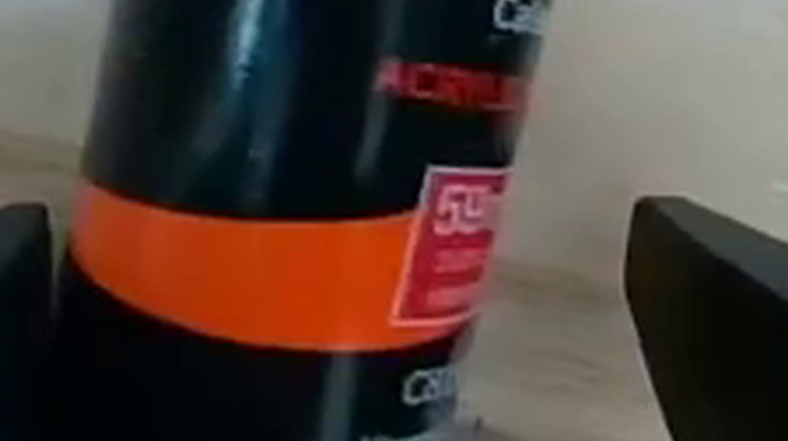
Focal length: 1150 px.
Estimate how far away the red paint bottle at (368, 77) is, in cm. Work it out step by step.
Physical size: about 3.3 cm
Endpoints: (110, 24), (522, 109)
Size in pixels = sqrt((522 - 110)^2 + (109 - 24)^2) = 421 px
Distance from the camera = focal length * physical size / size in pixels = 1150 * 3.3 / 421 = 9.0 cm
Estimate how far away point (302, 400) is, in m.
0.085
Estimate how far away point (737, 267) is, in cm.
9.4
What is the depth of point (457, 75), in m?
0.084
